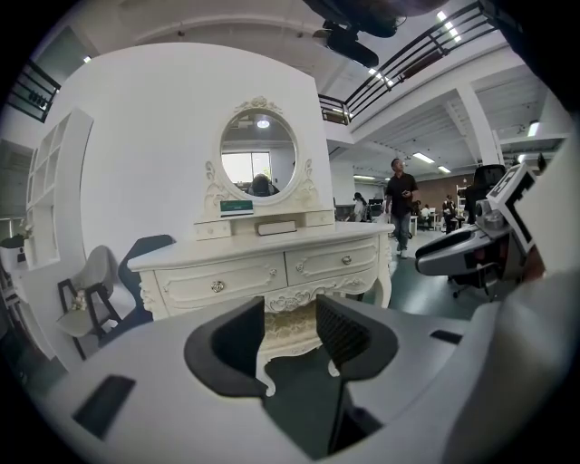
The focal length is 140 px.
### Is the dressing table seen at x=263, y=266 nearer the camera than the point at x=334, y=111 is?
Yes

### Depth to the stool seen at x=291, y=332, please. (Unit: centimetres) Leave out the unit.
42.0

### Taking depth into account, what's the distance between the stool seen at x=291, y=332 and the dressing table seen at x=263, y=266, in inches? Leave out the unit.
10.8

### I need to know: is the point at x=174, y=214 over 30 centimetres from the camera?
Yes

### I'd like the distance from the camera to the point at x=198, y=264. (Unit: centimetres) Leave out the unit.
30.1

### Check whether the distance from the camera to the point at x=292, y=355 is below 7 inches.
No

